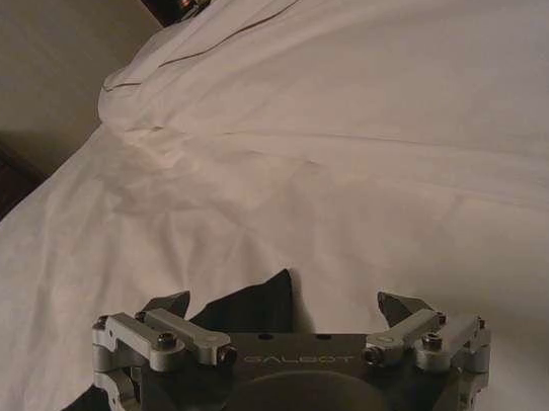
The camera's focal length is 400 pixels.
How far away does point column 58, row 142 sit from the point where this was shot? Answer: Maybe 3030 millimeters.
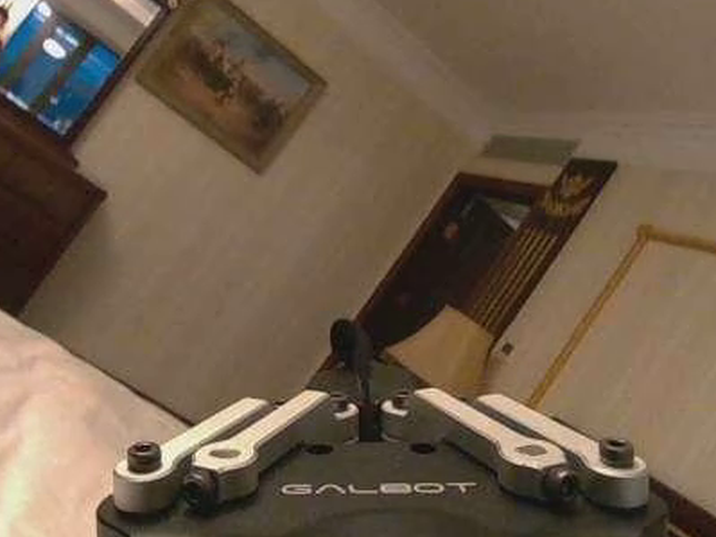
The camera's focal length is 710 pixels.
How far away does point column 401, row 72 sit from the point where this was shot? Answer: Maybe 3783 millimeters.
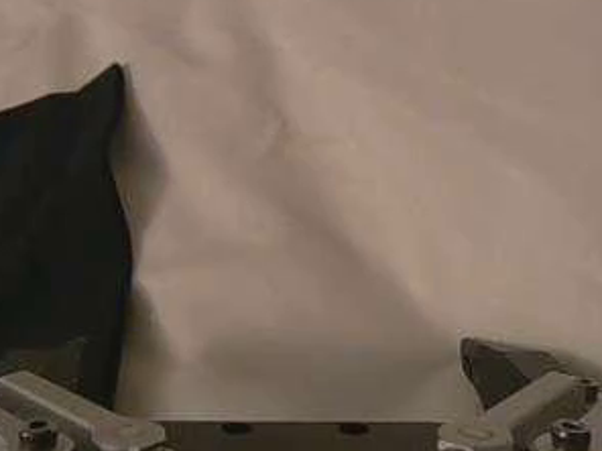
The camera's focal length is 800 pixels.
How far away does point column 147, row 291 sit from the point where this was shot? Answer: Maybe 255 millimeters.
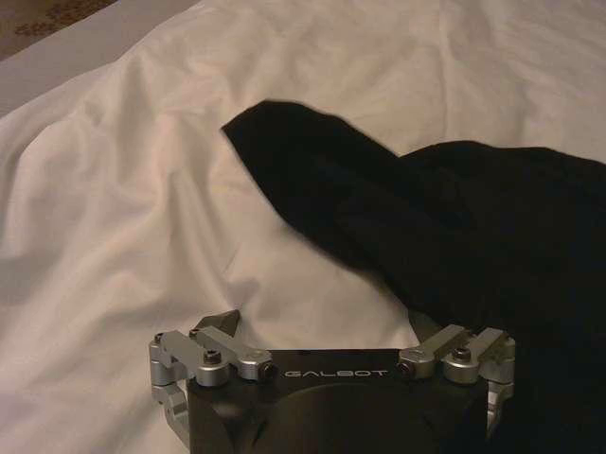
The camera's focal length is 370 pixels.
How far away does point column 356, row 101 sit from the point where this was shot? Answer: Maybe 369 millimeters.
